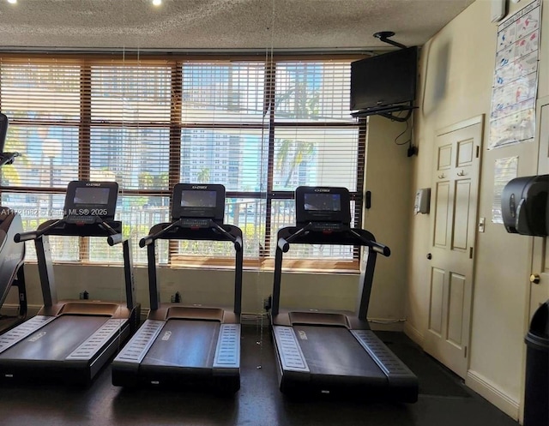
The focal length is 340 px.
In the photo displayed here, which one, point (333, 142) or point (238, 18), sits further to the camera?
point (333, 142)

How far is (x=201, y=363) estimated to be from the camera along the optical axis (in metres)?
2.53

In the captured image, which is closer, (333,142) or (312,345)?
(312,345)

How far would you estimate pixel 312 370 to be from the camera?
8.07 ft

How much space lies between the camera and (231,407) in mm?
2365

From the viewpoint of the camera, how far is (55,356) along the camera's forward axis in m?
2.59

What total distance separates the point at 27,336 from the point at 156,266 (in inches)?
47.7

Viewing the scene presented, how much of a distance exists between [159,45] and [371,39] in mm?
2399

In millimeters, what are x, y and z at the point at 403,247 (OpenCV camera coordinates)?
(1508, 401, 3949)

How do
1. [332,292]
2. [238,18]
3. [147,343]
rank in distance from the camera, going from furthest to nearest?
[332,292] > [238,18] > [147,343]

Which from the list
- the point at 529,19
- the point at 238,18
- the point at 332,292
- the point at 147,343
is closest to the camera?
the point at 529,19

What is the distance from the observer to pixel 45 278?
3525 millimetres

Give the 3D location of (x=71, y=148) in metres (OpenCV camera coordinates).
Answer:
(-2.49, -0.79, 4.16)

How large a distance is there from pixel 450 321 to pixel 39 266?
13.3 ft

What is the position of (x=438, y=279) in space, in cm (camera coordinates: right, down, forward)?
(157, 63, 323)

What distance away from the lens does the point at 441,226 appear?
3.23 m

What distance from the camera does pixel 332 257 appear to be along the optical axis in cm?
407

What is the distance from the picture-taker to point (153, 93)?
407 centimetres

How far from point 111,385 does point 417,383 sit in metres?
2.27

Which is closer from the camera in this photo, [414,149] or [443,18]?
[443,18]

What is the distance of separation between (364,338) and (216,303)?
1775mm

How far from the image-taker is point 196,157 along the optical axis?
13.4 ft

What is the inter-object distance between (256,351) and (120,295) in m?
1.91
